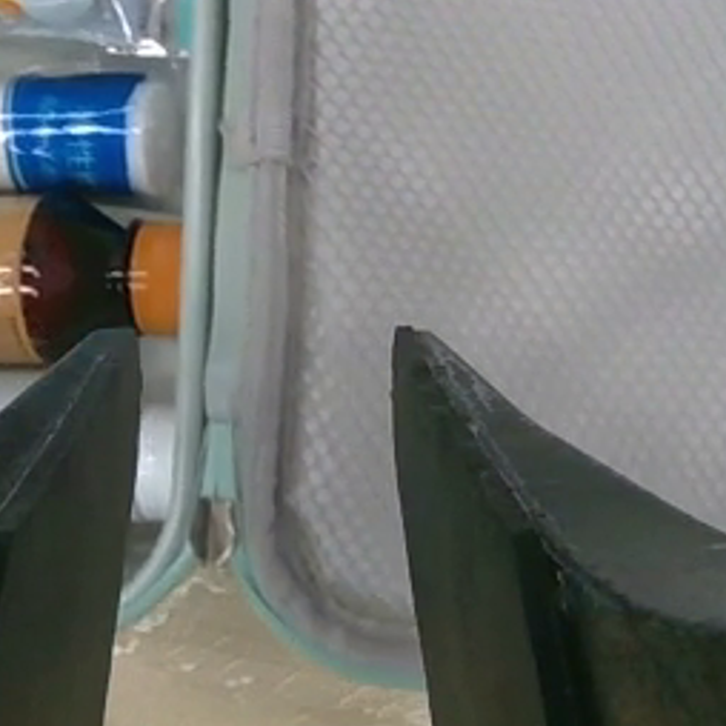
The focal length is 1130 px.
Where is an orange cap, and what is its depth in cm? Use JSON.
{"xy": [155, 252], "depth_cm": 27.5}
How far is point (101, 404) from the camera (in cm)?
11.8
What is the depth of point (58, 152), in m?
0.284
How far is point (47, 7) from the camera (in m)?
0.298
